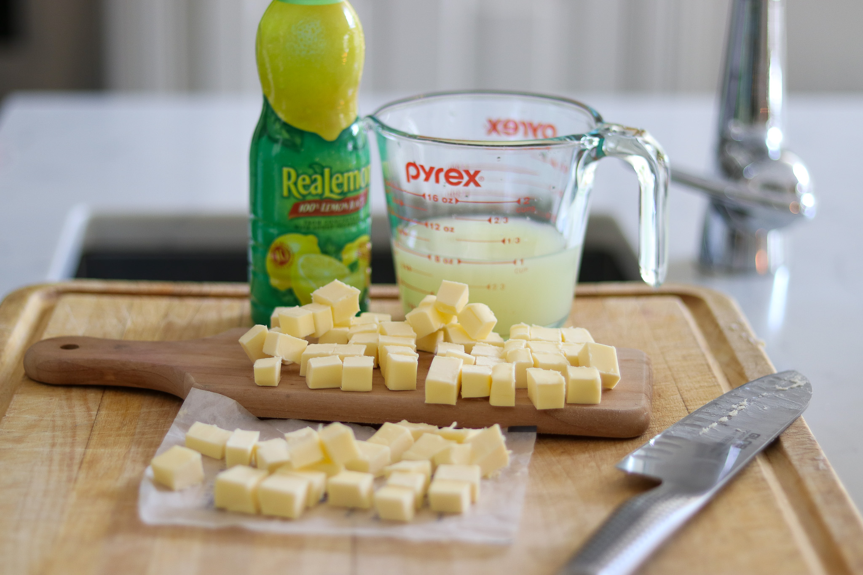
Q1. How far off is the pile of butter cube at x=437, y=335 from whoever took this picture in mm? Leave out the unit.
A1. 666

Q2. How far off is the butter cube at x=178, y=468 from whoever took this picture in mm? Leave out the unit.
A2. 570

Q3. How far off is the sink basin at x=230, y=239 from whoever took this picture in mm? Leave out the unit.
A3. 932

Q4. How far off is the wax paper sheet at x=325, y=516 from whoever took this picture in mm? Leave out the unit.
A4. 562

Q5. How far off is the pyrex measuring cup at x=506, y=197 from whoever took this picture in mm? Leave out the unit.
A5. 687

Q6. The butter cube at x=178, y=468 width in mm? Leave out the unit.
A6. 19

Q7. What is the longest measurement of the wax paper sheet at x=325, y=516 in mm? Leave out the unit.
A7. 159

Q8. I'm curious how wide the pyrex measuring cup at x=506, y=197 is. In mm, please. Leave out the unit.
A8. 146

